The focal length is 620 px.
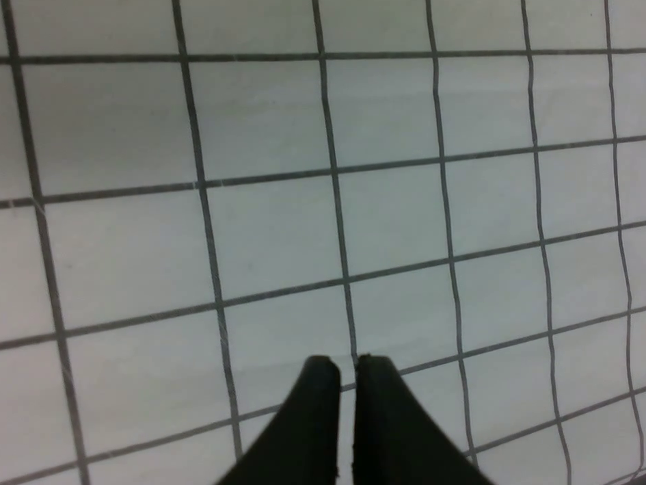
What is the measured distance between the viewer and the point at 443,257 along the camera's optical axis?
25.0 cm

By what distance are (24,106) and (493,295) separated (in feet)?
0.621

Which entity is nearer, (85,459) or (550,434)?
(85,459)

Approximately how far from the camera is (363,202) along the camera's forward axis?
0.232m

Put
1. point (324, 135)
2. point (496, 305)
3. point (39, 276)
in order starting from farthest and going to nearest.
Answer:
point (496, 305), point (324, 135), point (39, 276)

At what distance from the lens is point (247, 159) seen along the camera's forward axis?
0.689 ft

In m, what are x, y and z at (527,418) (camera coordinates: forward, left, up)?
(0.277, -0.093, -0.080)

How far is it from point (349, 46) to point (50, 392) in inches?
6.03

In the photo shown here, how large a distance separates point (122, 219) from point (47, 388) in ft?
0.182

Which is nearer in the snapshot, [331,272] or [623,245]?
[331,272]

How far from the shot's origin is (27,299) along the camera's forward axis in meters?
0.185

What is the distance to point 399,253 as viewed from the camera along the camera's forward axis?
240mm

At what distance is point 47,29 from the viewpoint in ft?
0.597

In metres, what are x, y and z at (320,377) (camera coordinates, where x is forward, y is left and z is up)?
(0.104, 0.000, -0.023)

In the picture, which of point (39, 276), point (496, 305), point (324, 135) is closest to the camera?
point (39, 276)

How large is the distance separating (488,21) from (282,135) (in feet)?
0.347

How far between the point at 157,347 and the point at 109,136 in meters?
0.069

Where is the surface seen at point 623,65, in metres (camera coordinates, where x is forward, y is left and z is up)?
(0.293, -0.143, 0.084)

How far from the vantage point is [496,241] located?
0.263 m

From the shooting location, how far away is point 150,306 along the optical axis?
0.201 m

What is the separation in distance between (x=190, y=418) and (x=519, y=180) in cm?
16.7

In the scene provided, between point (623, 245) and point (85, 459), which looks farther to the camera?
point (623, 245)

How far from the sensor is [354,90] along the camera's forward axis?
22.7cm
